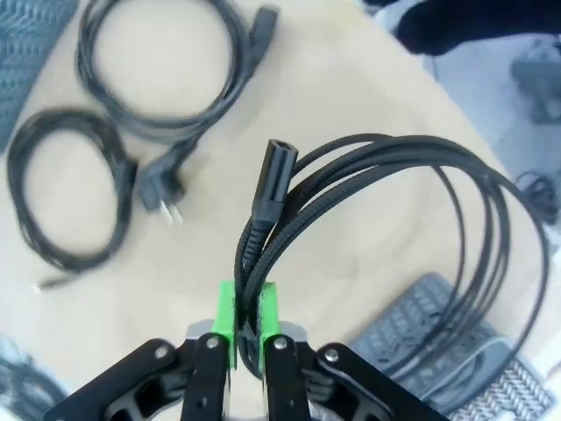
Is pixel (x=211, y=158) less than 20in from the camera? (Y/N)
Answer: Y
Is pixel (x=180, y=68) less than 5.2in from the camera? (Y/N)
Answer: N
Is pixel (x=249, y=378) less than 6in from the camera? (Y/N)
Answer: N
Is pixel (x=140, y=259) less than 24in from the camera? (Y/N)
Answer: Y
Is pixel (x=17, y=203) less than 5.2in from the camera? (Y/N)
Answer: N
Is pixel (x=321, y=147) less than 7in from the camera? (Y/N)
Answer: N
